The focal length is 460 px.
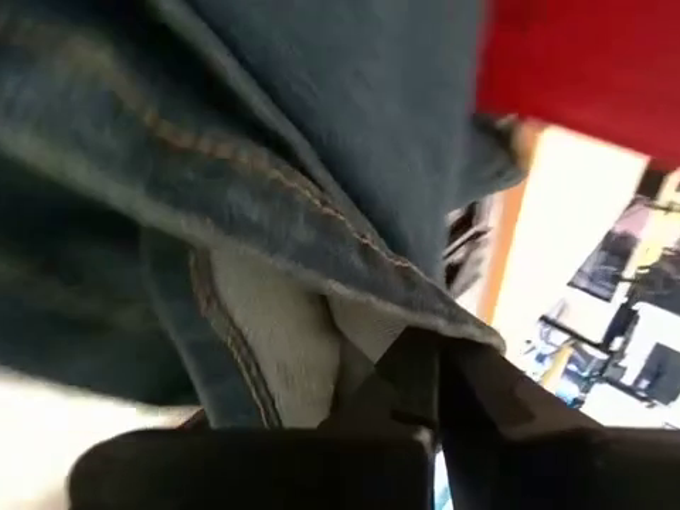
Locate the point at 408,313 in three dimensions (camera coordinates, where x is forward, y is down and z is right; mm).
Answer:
(95, 12, 14)

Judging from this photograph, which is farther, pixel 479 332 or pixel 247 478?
pixel 479 332

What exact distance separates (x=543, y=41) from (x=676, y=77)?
0.179ft

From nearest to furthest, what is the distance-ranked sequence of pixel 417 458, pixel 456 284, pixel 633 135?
pixel 417 458 < pixel 633 135 < pixel 456 284

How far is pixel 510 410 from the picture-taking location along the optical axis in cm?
6.1

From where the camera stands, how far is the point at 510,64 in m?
0.206

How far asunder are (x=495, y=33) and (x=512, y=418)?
7.71 inches

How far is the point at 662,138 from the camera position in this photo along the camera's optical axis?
17.6 centimetres

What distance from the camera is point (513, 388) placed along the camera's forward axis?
6.7cm

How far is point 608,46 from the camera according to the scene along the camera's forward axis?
171 millimetres

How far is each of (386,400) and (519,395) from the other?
1.9 cm

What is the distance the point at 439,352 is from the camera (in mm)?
84

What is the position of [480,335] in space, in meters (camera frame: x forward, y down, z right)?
(0.090, 0.016, 0.028)

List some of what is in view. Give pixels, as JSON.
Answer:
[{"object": "jeans", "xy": [414, 303]}]

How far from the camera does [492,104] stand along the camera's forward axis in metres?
0.228

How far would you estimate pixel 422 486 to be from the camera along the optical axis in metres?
0.034

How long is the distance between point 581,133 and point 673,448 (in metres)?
0.206

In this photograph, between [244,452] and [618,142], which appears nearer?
[244,452]
